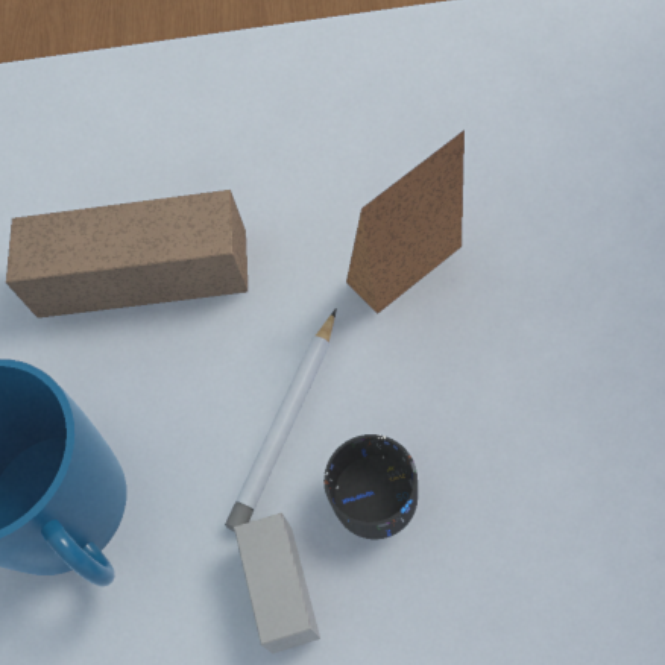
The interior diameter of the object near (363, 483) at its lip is 47 mm.
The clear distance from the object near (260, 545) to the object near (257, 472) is 4 mm.
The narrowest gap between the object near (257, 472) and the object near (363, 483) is 36 mm.
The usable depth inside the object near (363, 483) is 31 mm.
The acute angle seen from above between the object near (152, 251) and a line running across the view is 4°.
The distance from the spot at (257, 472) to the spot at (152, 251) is 149 mm.
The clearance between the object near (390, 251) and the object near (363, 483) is 92 mm.
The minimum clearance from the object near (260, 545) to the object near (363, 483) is 25 mm.
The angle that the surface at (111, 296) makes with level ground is 90°.
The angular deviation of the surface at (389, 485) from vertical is 90°.
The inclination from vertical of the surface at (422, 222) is 0°.
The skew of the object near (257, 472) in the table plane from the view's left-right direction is 67°.
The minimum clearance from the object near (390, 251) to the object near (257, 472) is 18 mm.
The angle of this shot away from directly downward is 26°.
